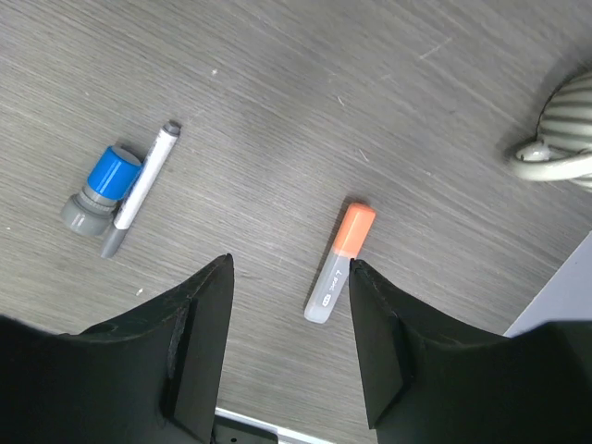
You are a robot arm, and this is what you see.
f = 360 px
Looking through the camera, the marker at 358,219 is about 11.6 inches away.
Compared with the fingertips, the marker at 358,219 sits off to the side by 2.0 inches right.
